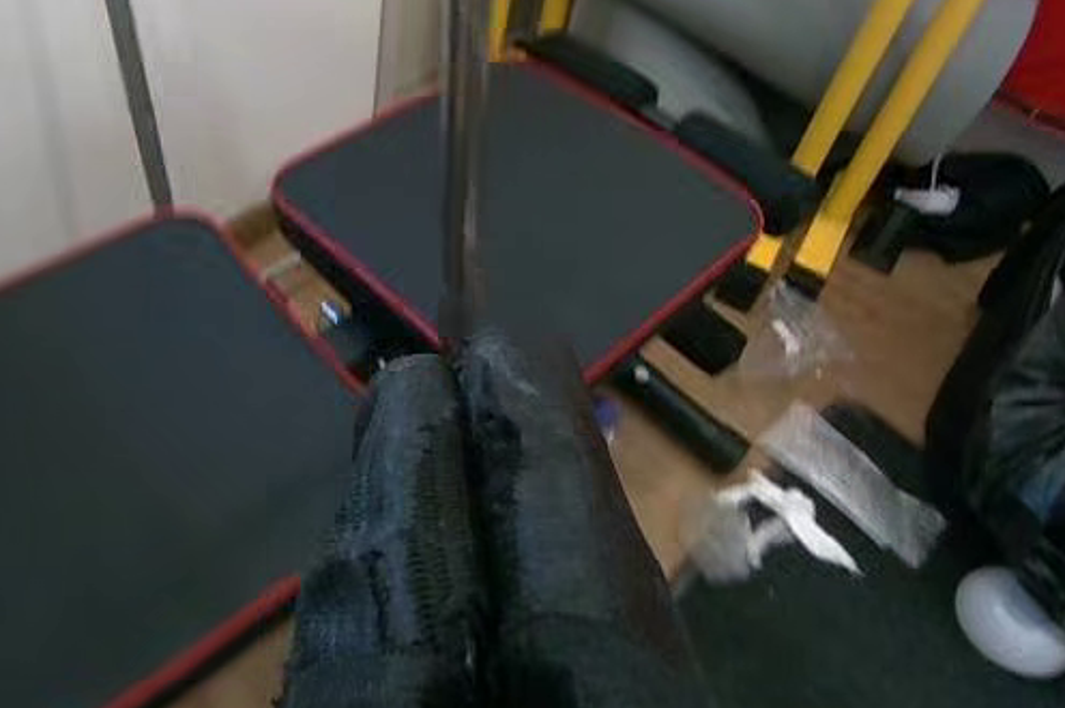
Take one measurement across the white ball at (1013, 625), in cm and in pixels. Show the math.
Physical size ≈ 7.5 cm
Edge pixels: (984, 653), (1037, 603)
Size in pixels = sqrt((1037 - 984)^2 + (653 - 603)^2) = 73 px
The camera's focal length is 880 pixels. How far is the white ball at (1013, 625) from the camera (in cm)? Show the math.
Depth = focal length * physical size / size in pixels = 880 * 7.5 / 73 = 90.4 cm
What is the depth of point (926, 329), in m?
1.211
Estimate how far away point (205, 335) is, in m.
0.553
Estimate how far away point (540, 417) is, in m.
0.076
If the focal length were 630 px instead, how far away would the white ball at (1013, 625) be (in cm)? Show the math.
Depth = focal length * physical size / size in pixels = 630 * 7.5 / 73 = 64.7 cm
